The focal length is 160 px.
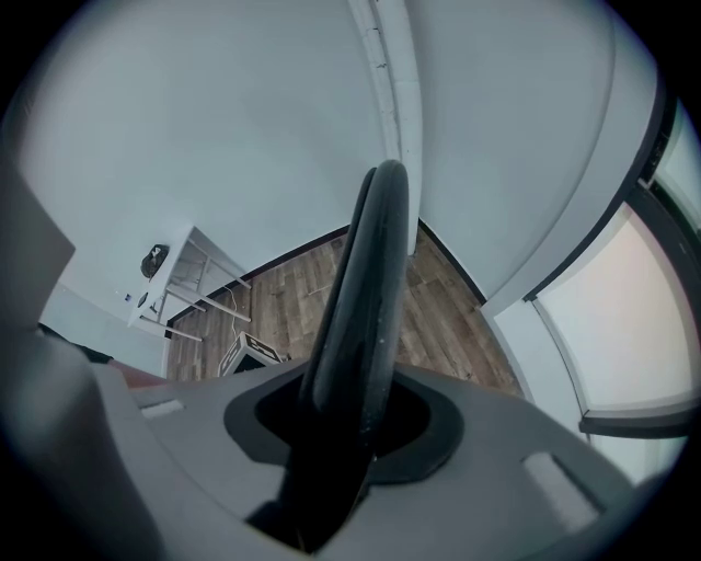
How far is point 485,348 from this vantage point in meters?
0.765

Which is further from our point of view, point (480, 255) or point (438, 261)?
point (438, 261)

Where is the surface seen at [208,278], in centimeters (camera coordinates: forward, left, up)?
(144.7, 146.1, -1.9)

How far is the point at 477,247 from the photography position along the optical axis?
760mm

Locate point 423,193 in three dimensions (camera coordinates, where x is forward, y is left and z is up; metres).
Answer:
(1.019, -0.534, 0.584)

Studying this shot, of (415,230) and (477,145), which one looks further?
(415,230)

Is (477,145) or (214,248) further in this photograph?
(214,248)

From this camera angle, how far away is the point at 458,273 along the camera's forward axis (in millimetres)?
1040

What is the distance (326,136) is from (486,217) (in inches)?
39.84

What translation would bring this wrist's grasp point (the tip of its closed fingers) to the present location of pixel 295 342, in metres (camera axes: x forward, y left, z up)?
(1.022, 0.370, -0.424)

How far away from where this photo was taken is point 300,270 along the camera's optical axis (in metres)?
1.472

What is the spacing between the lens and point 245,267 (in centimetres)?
152.6

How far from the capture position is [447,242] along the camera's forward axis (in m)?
1.028

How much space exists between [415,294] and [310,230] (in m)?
1.007

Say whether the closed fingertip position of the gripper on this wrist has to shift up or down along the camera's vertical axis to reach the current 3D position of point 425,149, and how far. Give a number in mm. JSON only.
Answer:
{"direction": "up", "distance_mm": 775}

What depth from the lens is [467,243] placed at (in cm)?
82.9

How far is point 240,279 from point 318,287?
83.8 centimetres

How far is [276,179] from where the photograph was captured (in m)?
0.979

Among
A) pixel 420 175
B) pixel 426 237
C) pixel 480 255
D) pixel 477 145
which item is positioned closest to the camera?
pixel 477 145

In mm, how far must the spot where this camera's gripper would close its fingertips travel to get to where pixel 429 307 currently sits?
1050

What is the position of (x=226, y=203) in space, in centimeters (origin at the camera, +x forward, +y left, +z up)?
(98.1, 87.4, 53.6)

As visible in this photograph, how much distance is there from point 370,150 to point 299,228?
32.64 inches

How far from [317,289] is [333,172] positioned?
89.2 cm

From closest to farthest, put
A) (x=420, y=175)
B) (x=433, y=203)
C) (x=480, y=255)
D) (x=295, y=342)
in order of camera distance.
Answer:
(x=420, y=175) < (x=480, y=255) < (x=433, y=203) < (x=295, y=342)

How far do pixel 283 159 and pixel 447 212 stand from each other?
1.084 meters

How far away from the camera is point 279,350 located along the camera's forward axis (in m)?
1.131

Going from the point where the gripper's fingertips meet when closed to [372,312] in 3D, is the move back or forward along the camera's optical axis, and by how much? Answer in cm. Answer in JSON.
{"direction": "back", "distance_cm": 3.7}
